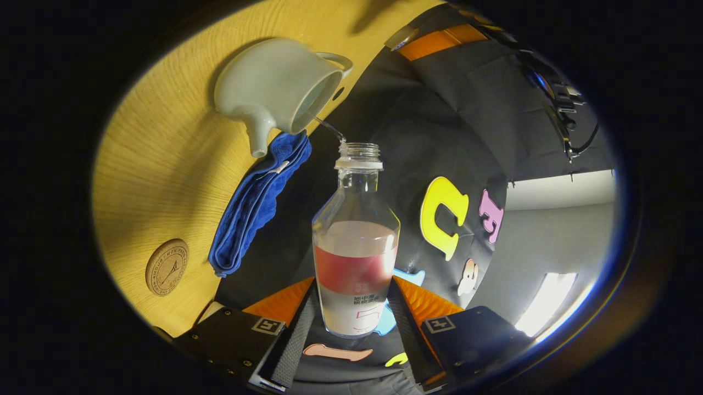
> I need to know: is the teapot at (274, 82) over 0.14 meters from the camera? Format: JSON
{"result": false}
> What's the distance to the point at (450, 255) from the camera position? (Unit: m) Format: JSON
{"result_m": 0.696}
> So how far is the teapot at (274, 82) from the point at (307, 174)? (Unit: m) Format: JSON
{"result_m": 0.441}
